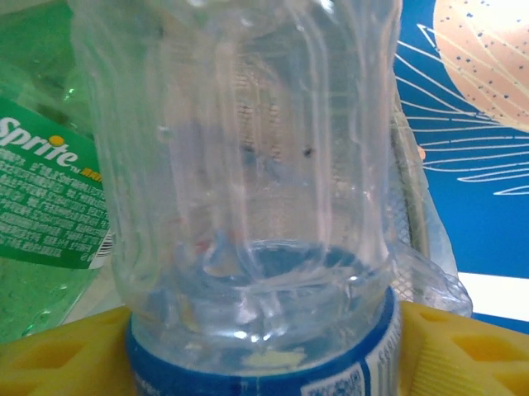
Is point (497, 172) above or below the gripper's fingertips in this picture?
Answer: In the picture, point (497, 172) is above the gripper's fingertips.
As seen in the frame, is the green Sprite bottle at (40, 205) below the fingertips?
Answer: No.
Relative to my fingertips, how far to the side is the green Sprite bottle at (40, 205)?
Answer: Maybe 5.2 centimeters to the left.
